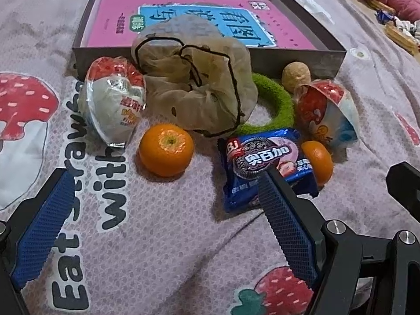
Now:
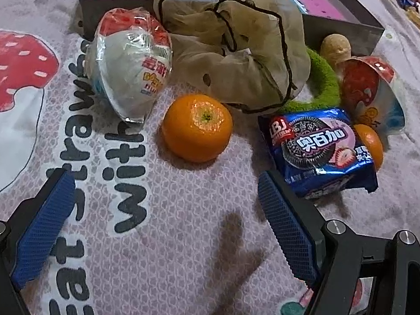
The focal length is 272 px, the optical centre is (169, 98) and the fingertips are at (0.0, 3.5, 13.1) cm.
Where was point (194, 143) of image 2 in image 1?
[161, 162]
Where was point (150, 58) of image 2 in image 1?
[126, 98]
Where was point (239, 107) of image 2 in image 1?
[201, 132]
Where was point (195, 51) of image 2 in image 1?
[164, 89]
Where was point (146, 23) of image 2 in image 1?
[123, 70]
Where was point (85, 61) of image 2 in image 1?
[79, 99]
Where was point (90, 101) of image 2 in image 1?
[84, 131]
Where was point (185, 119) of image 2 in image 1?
[154, 144]
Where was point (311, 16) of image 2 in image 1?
[273, 49]
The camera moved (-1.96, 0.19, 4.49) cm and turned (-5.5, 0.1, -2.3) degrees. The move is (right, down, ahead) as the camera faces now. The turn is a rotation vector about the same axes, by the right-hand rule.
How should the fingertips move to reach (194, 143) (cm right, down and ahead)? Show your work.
In image 1: (161, 162)
Lens distortion: small
Without the rotation = (161, 162) rotated by (5.5, -0.1, 2.3) degrees = (159, 135)
Disparity in x = 159 - 194 = -35 px
Pixels from centre = 159 - 169 = -10 px
Depth = (focal length * move right - pixels from centre * move ahead) / disparity = (272 * (-1.96) - (-10) * 4.49) / (-35) = (-533.12 - (-44.9)) / (-35) = -488.22 / (-35) = 13.9 cm
Right of the camera = (x - centre x) * depth / focal length = (194 - 169) * 13.9 / 272 = 1.3 cm
Down from the camera = (y - centre y) * depth / focal length = (143 - 98) * 13.9 / 272 = 2.3 cm
Offset = (right, down, depth) - fingertips = (1.3, 2.3, 13.9) - (0.0, 3.5, 13.1) = (1.3, -1.2, 0.8) cm
Would closing now pinch that exact spot? maybe
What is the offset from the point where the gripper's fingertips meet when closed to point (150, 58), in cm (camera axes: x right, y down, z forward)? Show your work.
In image 1: (126, 98)
Lens distortion: small
Without the rotation = (126, 98) rotated by (5.5, -0.1, 2.3) degrees = (126, 70)
Disparity in x = 126 - 150 = -24 px
Pixels from centre = 126 - 169 = -43 px
Depth = (focal length * move right - pixels from centre * move ahead) / disparity = (272 * (-1.96) - (-43) * 4.49) / (-24) = (-533.12 - (-193.07)) / (-24) = -340.05 / (-24) = 14.2 cm
Right of the camera = (x - centre x) * depth / focal length = (150 - 169) * 14.2 / 272 = -1.0 cm
Down from the camera = (y - centre y) * depth / focal length = (58 - 98) * 14.2 / 272 = -2.1 cm
Offset = (right, down, depth) - fingertips = (-1.0, -2.1, 14.2) - (0.0, 3.5, 13.1) = (-1.0, -5.6, 1.1) cm
Would closing now pinch that exact spot? no
